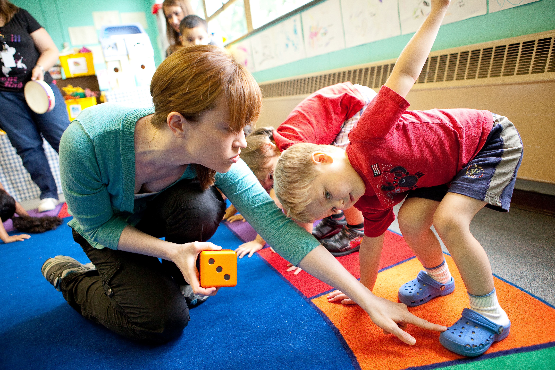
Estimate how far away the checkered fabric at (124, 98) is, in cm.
223.0
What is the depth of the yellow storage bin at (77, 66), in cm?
243.8
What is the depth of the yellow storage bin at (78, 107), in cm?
227.9
